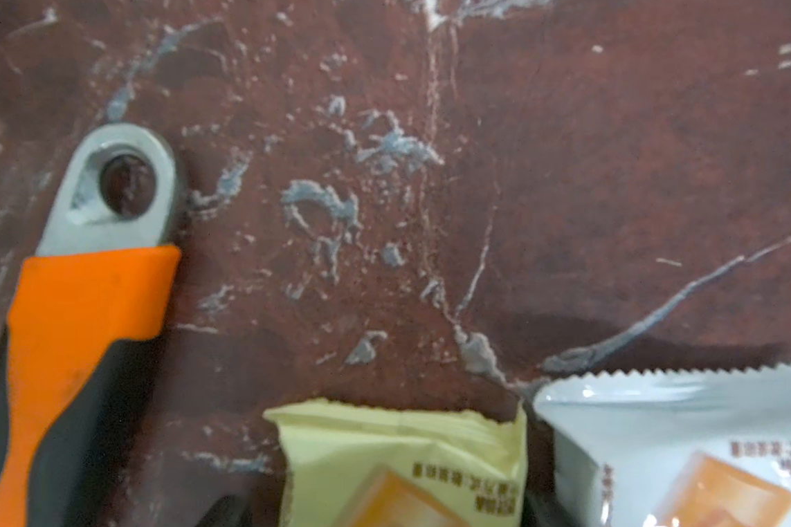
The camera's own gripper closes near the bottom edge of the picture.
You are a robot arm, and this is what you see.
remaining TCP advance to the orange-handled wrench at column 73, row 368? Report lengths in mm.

Still 8 millimetres.

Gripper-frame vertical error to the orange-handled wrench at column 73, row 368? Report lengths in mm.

Move the gripper 28 millimetres up.

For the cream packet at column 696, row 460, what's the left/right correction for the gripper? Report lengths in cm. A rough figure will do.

My estimate is 6 centimetres to the right.

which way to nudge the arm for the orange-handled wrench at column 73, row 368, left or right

I'm going with left.

